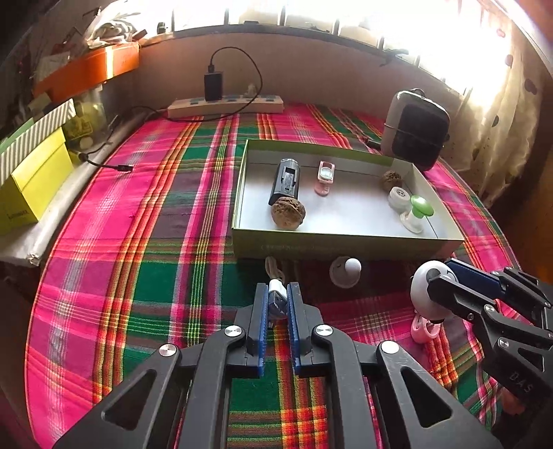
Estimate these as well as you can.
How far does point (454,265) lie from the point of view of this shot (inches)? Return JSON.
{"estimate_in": 4.6}
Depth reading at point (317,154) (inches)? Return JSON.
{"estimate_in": 10.1}
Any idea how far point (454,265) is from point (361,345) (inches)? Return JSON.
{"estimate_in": 4.4}
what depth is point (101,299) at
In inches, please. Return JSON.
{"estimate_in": 5.1}
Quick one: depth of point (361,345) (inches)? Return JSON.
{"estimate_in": 2.8}
